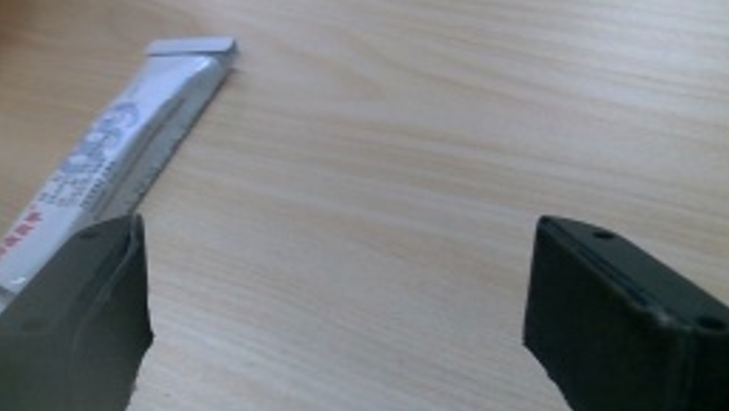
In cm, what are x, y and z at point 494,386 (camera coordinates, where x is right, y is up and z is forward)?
(3.0, -4.3, 14.9)

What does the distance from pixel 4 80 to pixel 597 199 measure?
0.669ft

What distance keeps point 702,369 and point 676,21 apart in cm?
18.6

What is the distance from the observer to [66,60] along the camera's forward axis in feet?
0.716

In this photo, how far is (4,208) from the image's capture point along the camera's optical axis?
17.9cm

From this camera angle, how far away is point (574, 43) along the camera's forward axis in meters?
0.219

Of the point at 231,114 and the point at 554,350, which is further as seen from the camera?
the point at 231,114

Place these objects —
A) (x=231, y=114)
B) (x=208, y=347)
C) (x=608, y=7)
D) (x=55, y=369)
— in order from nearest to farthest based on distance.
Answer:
(x=55, y=369), (x=208, y=347), (x=231, y=114), (x=608, y=7)

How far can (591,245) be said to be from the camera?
3.56 inches

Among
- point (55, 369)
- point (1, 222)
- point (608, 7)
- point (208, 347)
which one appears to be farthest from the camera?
point (608, 7)

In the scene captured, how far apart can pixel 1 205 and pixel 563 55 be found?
18.8 centimetres

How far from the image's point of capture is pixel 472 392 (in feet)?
0.487

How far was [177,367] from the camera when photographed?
150 mm

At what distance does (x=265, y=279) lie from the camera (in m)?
0.166

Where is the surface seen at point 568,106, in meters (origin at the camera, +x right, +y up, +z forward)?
(0.062, 0.031, 0.202)

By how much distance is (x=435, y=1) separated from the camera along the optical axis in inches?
9.20

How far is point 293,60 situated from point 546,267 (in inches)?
5.66

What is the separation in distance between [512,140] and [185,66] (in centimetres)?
10.7

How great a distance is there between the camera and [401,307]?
0.161 metres

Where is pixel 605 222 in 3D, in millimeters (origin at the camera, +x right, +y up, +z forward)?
(65, -5, 177)

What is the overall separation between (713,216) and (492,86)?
0.073m

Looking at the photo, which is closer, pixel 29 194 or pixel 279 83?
pixel 29 194

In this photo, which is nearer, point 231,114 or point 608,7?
point 231,114
